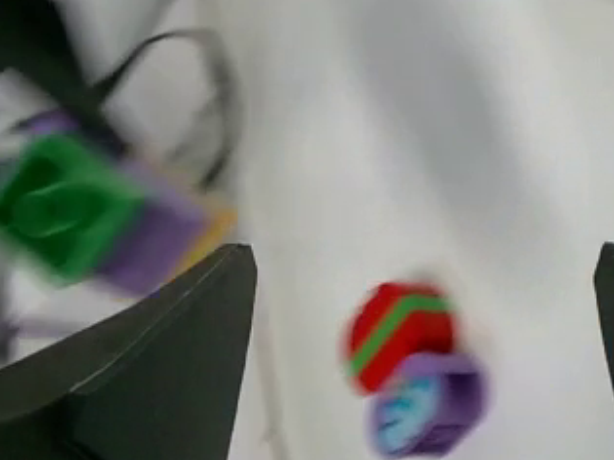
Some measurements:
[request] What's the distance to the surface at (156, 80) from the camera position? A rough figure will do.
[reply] 87 cm
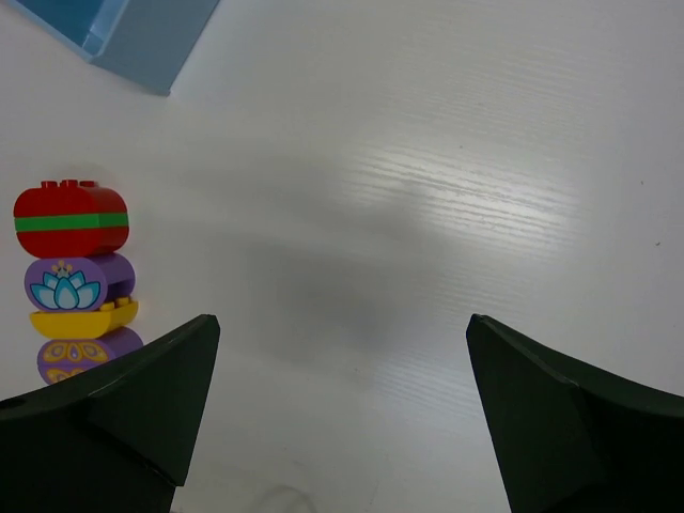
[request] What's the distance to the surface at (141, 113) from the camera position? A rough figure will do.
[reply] 29 cm
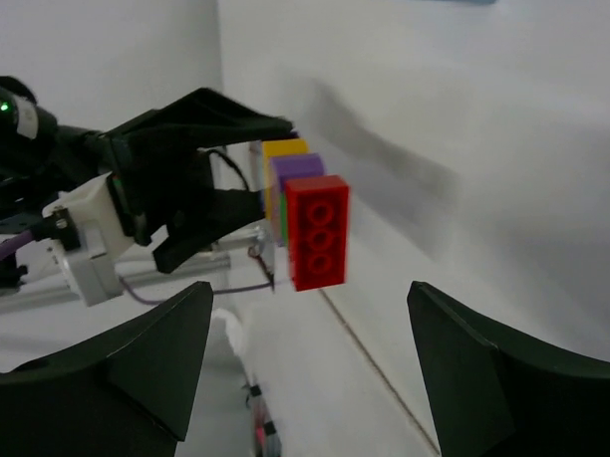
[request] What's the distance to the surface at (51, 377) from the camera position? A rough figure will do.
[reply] 6 cm
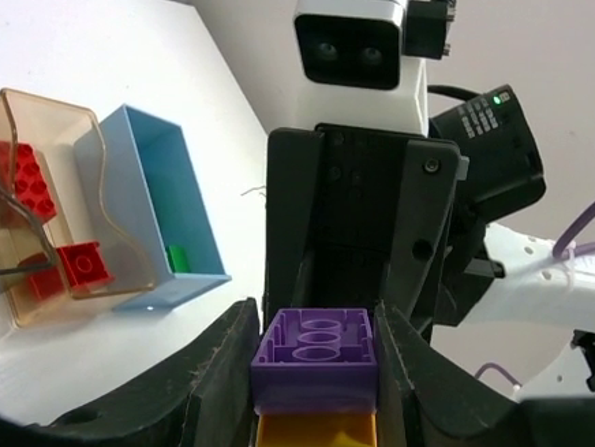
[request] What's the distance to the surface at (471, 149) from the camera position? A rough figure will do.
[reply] 28 cm
